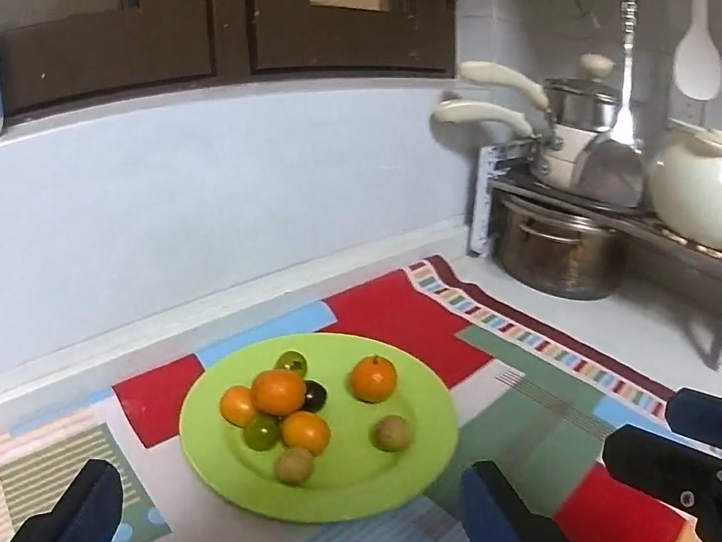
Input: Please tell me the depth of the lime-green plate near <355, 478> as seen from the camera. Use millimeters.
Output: That's 343 millimeters.
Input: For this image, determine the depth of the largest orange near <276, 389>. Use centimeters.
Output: That's 36.4 centimeters.
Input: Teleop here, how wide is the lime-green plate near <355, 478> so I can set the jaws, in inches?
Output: My estimate is 8.6 inches.
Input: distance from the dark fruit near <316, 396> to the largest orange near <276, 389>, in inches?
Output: Roughly 1.8 inches.
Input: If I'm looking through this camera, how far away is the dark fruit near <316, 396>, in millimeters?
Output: I'd say 395 millimeters.
